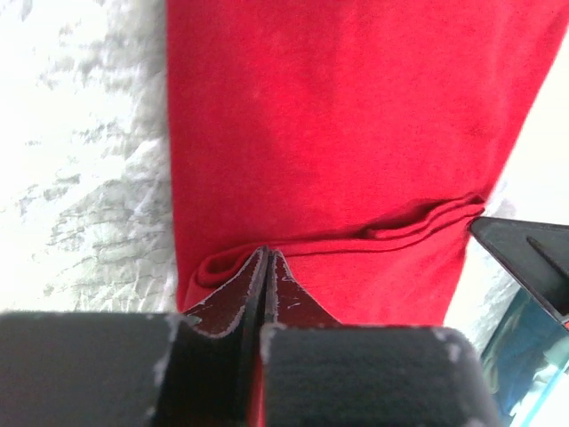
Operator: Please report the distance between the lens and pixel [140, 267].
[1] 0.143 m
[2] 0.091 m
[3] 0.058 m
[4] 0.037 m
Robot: 1
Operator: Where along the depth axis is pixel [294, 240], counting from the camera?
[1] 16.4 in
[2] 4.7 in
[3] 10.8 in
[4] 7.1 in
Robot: 4
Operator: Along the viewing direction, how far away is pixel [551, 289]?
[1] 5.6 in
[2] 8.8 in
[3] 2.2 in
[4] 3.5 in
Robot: 2
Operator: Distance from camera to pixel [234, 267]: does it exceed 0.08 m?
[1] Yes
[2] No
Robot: 1
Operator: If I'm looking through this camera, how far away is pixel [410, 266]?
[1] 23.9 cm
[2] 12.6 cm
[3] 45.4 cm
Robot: 1
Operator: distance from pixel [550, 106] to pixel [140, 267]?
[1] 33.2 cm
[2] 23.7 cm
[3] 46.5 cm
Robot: 1
